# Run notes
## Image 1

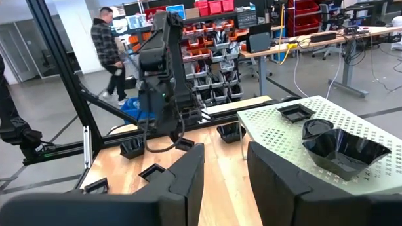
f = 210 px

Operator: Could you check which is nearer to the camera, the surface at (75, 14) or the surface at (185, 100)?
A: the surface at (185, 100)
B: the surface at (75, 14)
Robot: A
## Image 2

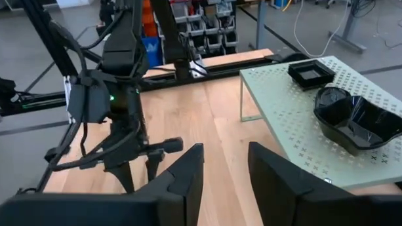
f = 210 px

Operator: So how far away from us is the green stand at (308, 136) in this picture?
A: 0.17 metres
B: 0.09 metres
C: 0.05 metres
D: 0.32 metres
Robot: D
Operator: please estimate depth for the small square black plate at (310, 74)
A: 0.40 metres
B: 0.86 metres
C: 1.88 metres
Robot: A
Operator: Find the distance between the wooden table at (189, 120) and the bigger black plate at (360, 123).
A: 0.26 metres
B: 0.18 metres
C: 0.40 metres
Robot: C
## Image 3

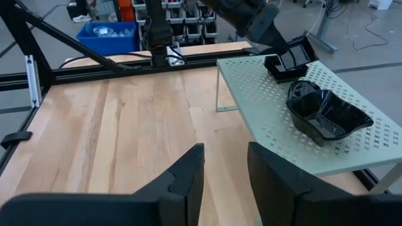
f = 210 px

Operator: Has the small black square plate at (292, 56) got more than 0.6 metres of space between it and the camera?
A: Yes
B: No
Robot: B
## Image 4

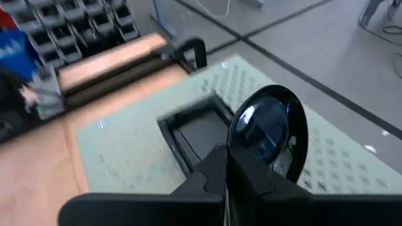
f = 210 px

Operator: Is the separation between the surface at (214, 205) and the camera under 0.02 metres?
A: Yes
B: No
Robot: B
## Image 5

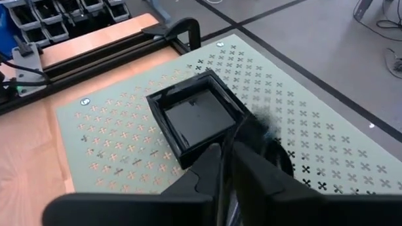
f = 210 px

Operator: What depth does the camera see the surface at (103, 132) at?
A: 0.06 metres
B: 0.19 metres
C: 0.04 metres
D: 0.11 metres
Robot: B
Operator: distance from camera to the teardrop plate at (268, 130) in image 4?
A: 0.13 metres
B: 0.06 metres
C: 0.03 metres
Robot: A
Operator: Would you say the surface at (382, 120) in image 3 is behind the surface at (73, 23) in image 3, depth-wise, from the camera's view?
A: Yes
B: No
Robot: B
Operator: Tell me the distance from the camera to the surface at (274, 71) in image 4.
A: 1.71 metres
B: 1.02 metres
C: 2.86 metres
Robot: A
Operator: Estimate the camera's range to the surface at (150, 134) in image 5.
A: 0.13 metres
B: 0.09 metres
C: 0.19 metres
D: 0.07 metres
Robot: C
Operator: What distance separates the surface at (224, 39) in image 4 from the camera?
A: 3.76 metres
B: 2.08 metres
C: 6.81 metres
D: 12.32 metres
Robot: B
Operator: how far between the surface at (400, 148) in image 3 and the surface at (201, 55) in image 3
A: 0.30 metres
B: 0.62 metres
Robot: B
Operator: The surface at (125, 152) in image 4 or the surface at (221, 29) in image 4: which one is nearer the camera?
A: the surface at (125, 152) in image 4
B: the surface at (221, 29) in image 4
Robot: A
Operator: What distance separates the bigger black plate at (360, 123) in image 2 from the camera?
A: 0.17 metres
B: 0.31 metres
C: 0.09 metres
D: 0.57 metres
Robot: B
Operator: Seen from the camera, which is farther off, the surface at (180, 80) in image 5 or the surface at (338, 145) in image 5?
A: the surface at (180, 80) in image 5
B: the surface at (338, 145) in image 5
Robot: A
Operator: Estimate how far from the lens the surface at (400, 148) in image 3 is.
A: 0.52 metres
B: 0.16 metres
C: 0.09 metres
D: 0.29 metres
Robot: D
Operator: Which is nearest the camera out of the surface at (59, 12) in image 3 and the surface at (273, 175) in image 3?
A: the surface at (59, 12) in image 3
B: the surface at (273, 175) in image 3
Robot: B
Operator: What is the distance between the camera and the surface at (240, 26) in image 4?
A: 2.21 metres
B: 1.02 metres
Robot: A
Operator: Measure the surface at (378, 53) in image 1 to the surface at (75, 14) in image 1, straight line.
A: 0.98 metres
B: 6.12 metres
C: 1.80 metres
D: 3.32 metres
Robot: B
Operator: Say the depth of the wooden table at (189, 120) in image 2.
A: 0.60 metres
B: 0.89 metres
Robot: A
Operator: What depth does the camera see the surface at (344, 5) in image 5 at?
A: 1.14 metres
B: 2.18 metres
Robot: B
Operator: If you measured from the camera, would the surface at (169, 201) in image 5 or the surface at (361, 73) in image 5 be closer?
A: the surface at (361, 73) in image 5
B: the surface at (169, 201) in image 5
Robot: B
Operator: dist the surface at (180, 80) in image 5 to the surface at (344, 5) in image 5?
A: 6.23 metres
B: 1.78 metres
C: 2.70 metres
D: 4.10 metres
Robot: C
